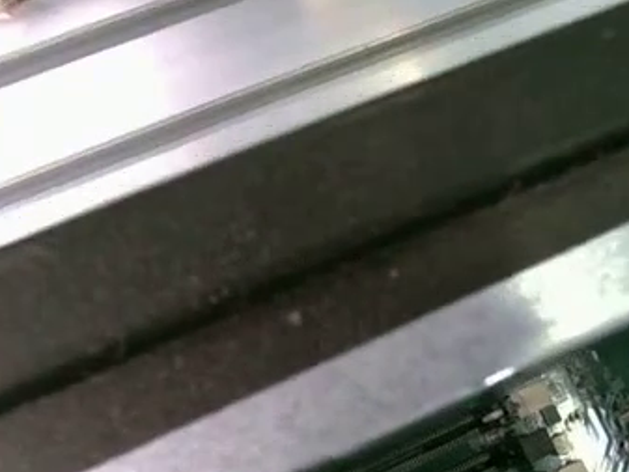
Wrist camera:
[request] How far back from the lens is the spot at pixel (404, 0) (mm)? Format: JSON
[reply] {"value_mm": 251}
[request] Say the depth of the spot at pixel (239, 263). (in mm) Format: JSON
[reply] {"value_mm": 42}
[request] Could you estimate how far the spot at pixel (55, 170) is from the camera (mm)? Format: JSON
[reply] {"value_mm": 232}
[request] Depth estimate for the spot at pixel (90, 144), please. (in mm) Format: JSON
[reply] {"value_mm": 234}
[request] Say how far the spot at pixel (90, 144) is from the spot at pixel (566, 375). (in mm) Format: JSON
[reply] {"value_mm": 156}
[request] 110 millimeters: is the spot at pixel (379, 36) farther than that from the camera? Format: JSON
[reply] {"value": true}
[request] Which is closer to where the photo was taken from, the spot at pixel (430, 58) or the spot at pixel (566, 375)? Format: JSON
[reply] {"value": "spot at pixel (566, 375)"}
